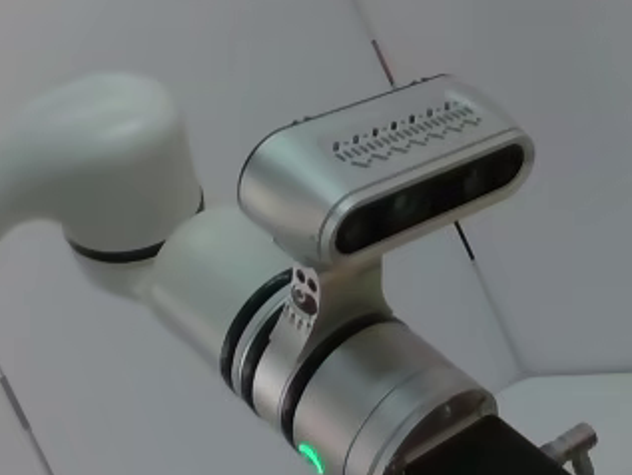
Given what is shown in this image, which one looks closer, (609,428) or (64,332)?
(609,428)

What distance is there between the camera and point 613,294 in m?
0.945

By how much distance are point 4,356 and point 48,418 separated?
5.8 centimetres

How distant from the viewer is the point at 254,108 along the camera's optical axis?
41.36 inches

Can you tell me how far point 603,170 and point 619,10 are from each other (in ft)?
0.446

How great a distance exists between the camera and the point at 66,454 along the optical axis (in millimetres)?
977

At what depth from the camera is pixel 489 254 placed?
1.081m

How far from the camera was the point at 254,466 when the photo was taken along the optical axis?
1.025 meters

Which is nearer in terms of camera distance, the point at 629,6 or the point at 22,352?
the point at 629,6

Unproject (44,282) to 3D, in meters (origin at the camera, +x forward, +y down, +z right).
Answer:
(0.981, 0.035, -0.210)

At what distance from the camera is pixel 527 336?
1.084 m

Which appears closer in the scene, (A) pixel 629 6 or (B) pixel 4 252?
(A) pixel 629 6

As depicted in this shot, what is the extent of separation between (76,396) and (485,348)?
1.194ft

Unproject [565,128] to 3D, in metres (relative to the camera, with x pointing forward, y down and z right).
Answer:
(0.905, -0.083, 0.189)

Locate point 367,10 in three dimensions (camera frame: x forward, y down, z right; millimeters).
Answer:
(1072, -201, 46)

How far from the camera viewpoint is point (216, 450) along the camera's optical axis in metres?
1.015

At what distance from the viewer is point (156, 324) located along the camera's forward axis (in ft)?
3.303

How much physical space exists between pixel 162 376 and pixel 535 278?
1.058 ft

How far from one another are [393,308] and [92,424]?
274 millimetres

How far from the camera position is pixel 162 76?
3.368ft

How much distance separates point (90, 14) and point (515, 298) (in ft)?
1.426
